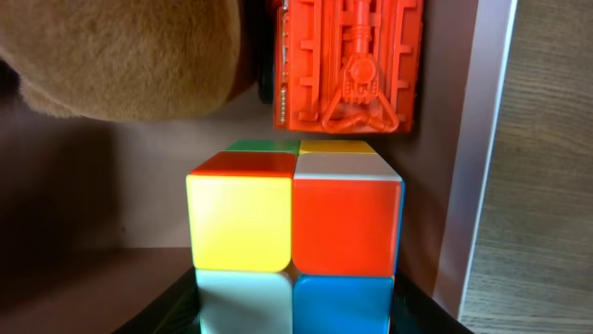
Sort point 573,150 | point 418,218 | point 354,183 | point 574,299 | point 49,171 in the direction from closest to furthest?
point 354,183 < point 418,218 < point 49,171 < point 573,150 < point 574,299

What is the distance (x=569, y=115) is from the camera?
0.612 ft

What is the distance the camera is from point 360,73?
0.097 meters

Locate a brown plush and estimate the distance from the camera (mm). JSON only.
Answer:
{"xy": [121, 56], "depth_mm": 85}

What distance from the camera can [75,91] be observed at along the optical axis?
0.288 feet

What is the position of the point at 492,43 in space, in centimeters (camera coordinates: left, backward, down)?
(-5.2, -7.9, -3.3)

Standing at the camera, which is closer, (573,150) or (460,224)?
(460,224)

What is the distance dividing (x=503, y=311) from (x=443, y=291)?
15.7 centimetres

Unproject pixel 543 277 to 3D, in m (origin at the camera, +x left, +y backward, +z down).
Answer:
(-0.173, -0.208, 0.077)

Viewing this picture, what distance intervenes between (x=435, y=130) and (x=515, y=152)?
0.125m

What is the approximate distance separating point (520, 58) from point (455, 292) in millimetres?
154

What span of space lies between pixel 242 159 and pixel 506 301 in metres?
0.227

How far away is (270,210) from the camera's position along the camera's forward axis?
70 mm

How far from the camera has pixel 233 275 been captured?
0.245ft

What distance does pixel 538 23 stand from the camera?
0.568 feet

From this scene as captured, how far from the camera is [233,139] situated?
0.541 ft

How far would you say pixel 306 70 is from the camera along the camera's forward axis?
98 millimetres

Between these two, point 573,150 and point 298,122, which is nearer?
point 298,122

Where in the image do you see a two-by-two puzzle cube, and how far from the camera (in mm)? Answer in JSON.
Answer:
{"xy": [295, 231], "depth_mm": 70}
